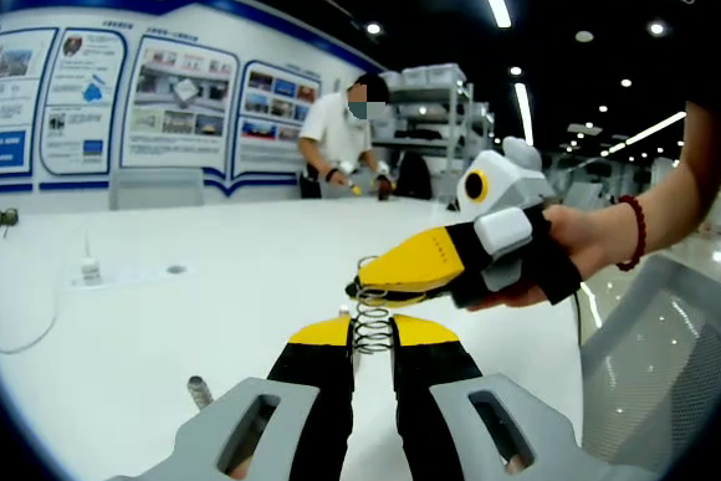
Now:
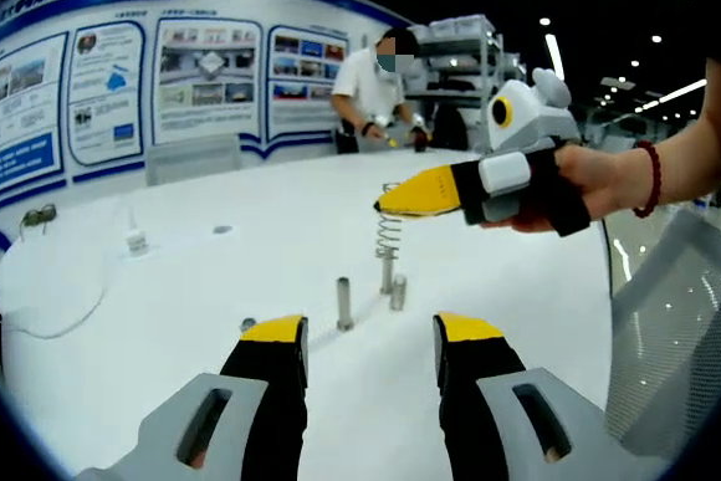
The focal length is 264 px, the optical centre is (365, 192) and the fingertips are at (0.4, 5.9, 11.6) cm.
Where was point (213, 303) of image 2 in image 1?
[164, 350]
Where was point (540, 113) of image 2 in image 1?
[520, 176]
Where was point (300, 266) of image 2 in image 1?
[255, 318]
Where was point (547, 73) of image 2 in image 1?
[518, 143]
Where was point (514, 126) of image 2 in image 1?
[492, 195]
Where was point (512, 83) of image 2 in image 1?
[487, 155]
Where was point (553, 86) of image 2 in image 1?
[526, 153]
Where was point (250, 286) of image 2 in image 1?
[204, 335]
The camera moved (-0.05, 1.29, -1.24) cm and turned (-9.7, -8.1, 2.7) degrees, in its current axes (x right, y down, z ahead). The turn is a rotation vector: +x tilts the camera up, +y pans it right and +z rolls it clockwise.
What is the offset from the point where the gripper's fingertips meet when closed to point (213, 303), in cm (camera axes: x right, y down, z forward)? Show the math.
Match in image 1: (164, 350)
Lens distortion: too large to triangulate
Estimated depth ≈ 25.0 cm
Right of the camera ≈ -17.7 cm
Down from the camera ≈ 12.9 cm
From the fingertips = (right, down, depth) − fingertips = (-17.7, 12.9, 25.0) − (0.4, 5.9, 11.6) = (-18.1, 7.0, 13.4) cm
Between the fingers? no
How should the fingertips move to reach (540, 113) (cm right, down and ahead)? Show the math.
Match in image 1: (520, 176)
Lens distortion: too large to triangulate
Estimated depth ≈ 16.1 cm
Right of the camera ≈ 13.2 cm
Down from the camera ≈ -6.0 cm
From the fingertips = (right, down, depth) − fingertips = (13.2, -6.0, 16.1) − (0.4, 5.9, 11.6) = (12.8, -11.9, 4.5) cm
Between the fingers? no
